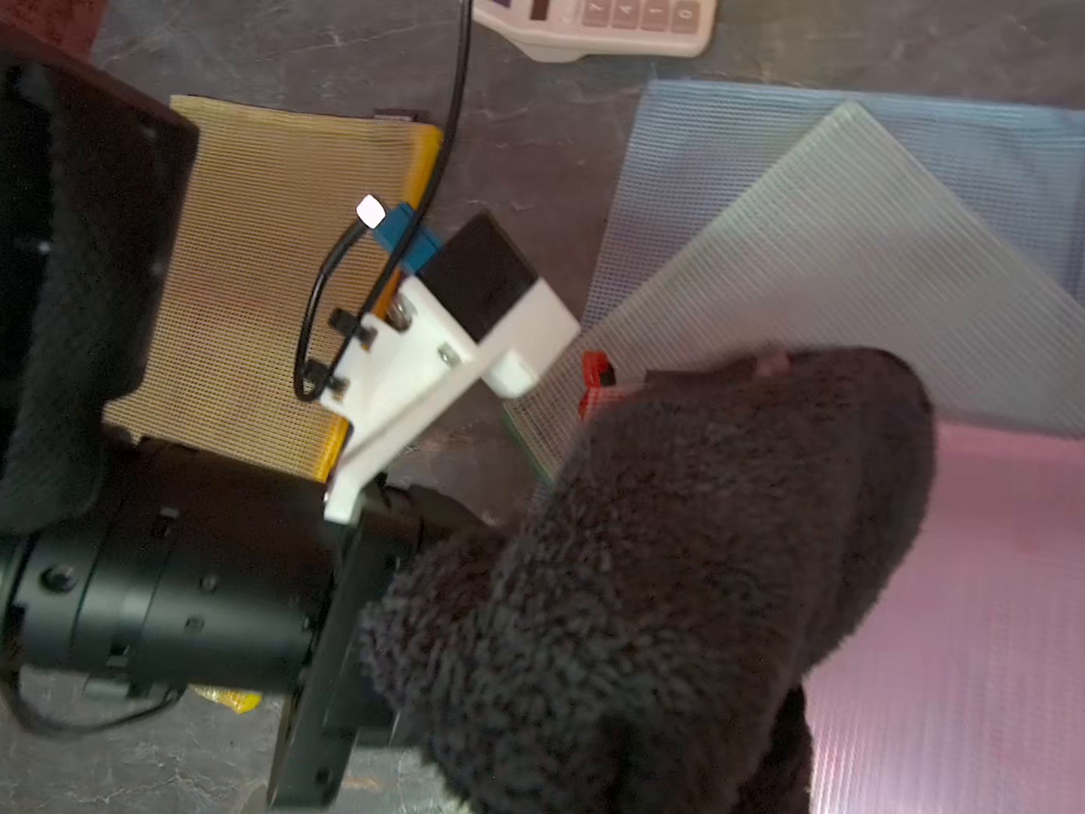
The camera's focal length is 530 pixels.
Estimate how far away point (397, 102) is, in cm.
35.3
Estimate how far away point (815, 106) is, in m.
0.285
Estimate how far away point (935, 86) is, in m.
0.272
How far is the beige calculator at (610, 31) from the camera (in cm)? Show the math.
Real size: about 12.5 cm
Opposite edges: (497, 31), (712, 31)
Apparent size = 712 - 497 = 215 px
Depth = focal length * real size / apparent size = 530 * 12.5 / 215 = 30.8 cm
